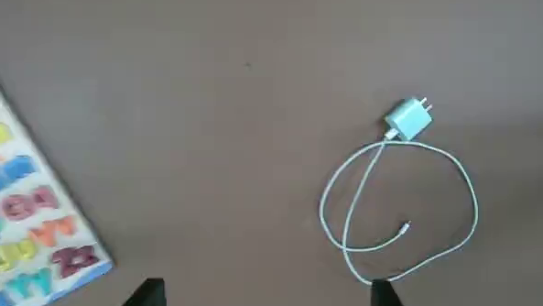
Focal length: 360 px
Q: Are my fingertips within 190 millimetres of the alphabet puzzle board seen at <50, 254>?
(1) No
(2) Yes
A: (1)
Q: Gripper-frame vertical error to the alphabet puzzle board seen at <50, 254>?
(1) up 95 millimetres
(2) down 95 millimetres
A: (2)
